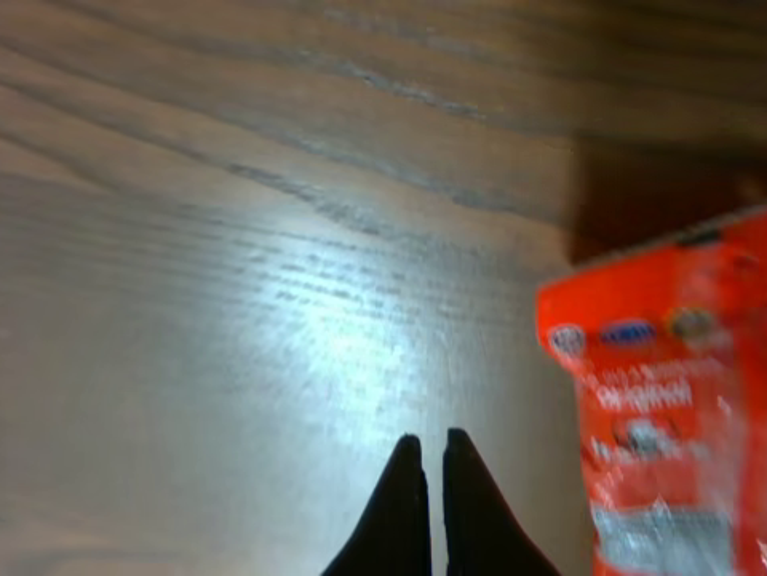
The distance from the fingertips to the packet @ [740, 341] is 0.10 meters.
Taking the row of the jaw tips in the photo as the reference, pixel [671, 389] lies above it.
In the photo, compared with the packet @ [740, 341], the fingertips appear lower.
